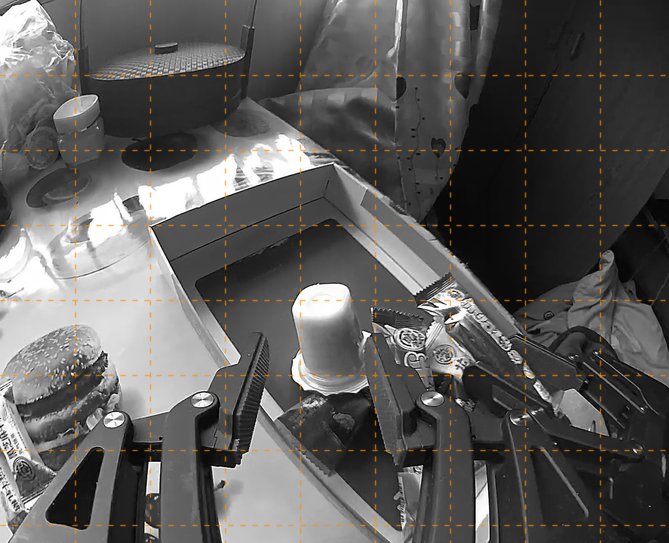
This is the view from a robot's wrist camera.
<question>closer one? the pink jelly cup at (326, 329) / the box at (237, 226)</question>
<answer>the pink jelly cup</answer>
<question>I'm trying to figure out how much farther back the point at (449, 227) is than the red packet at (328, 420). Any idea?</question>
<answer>around 731 millimetres</answer>
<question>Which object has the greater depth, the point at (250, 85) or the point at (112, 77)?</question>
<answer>the point at (250, 85)</answer>
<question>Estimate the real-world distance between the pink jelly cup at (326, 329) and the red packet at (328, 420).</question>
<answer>around 47 millimetres</answer>
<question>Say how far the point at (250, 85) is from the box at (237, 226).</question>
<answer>around 476 millimetres</answer>
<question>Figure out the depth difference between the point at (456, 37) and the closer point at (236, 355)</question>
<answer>around 253 millimetres</answer>
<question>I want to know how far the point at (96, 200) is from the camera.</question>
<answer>around 192 millimetres</answer>
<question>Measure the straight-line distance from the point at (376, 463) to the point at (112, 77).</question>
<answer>around 404 millimetres</answer>
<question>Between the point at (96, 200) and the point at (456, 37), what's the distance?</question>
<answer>around 614 millimetres</answer>
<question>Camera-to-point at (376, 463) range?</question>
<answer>around 135 millimetres</answer>
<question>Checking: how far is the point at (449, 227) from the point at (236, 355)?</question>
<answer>around 833 millimetres</answer>
